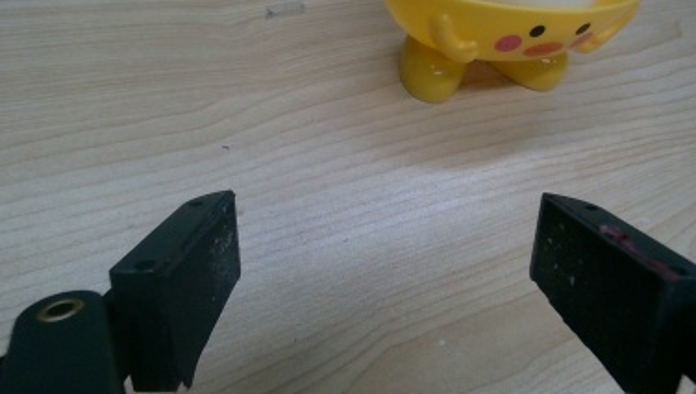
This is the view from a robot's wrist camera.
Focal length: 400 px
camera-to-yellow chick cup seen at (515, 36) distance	15.2cm
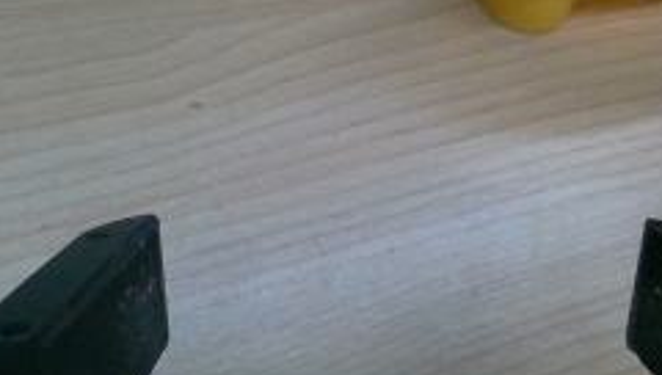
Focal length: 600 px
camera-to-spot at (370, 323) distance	12.5cm
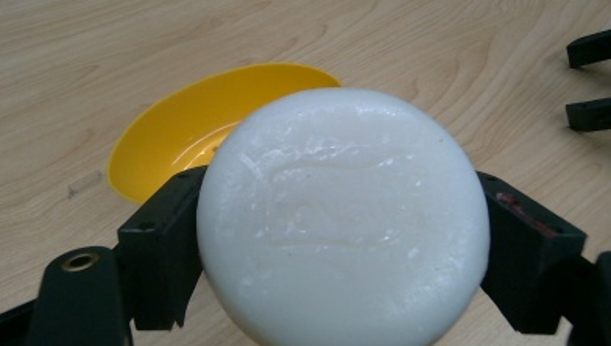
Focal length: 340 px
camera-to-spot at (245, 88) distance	19.6cm
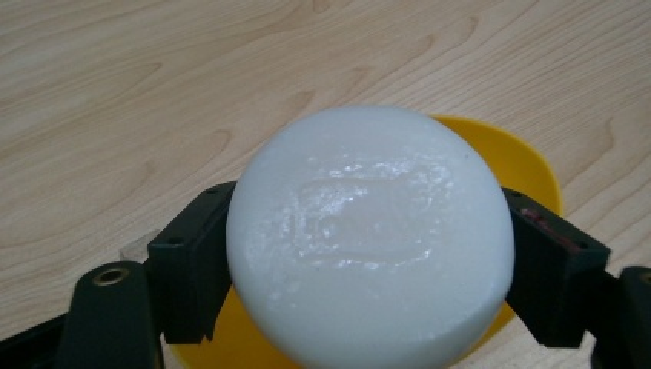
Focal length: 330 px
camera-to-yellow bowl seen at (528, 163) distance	11.2cm
